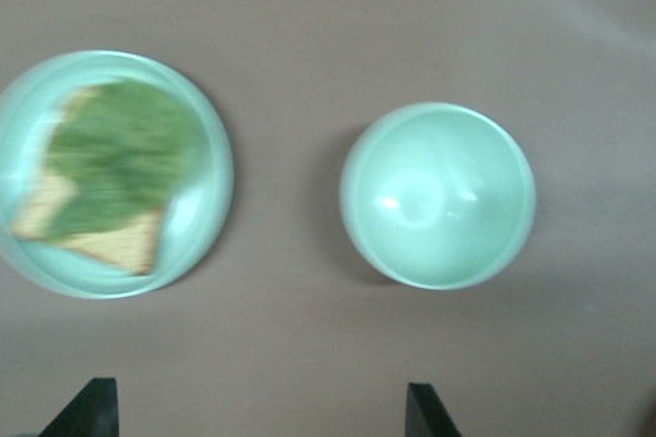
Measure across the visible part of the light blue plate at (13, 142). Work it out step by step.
Physical span: about 20.2 cm
Opposite edges: (103, 51), (103, 297)
Apparent span = 297 - 51 = 246 px
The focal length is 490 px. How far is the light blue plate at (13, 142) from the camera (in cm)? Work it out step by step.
Depth = focal length * physical span / apparent span = 490 * 20.2 / 246 = 40.2 cm
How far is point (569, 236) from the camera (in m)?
0.41
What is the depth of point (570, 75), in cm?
40.6
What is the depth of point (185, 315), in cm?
41.7
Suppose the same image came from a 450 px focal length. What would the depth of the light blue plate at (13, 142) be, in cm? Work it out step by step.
Depth = focal length * physical span / apparent span = 450 * 20.2 / 246 = 37.0 cm
